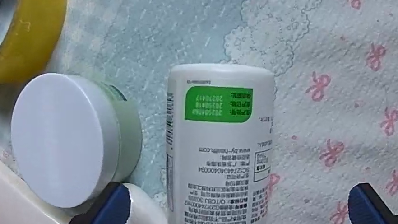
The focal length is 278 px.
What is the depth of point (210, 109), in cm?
10.6
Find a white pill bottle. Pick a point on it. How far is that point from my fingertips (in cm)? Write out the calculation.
Where the fingertips would meet: at (240, 184), depth ≈ 12.9 cm
White pill bottle: at (219, 163), depth ≈ 10.7 cm
Forward = object depth - fingertip depth = 10.7 - 12.9 = -2.2 cm
Right of the fingertips ≈ -0.9 cm
Down from the fingertips ≈ -1.5 cm
Total distance = sqrt(forward^2 + right^2 + down^2) = sqrt((-2.2)^2 + (-0.9)^2 + (-1.5)^2) = 2.8 cm
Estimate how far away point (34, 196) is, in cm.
14.4
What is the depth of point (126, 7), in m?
0.15
